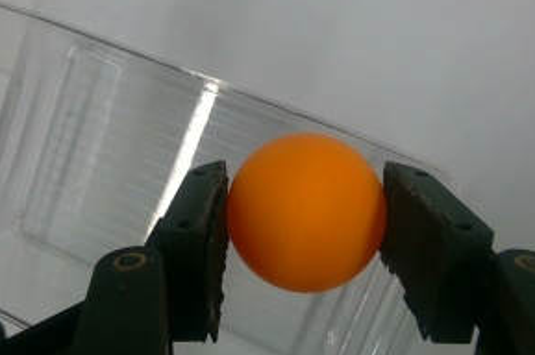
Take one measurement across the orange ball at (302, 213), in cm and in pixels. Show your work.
Actual size ≈ 3.4 cm
Endpoints: (228, 213), (385, 213)
Size in pixels = 385 - 228 = 157 px
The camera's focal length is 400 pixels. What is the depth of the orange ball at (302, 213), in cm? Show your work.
Distance = focal length × actual size / size in pixels = 400 × 3.4 / 157 = 8.7 cm
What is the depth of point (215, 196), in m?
0.085
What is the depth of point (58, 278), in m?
0.308
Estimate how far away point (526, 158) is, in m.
0.240
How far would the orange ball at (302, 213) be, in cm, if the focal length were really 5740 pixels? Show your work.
Distance = focal length × actual size / size in pixels = 5740 × 3.4 / 157 = 124.3 cm
